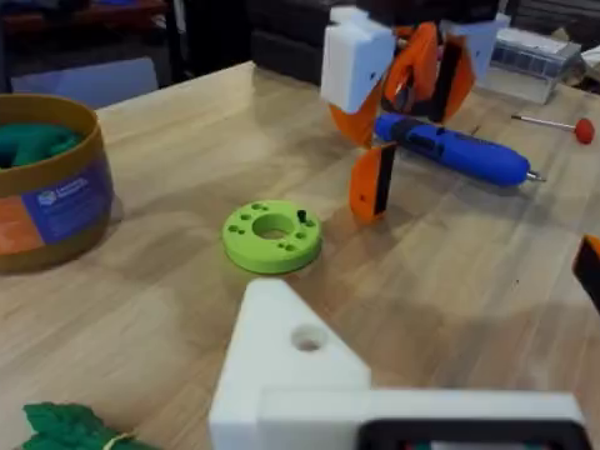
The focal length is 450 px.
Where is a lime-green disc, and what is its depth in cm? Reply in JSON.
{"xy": [273, 229], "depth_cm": 44.0}
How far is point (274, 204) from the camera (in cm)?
44.4
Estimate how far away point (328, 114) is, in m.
0.671
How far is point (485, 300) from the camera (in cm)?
40.1
